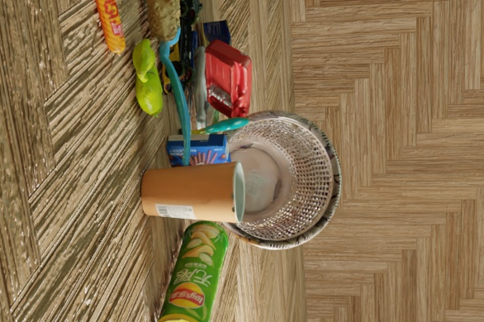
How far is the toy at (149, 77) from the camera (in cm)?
93.4
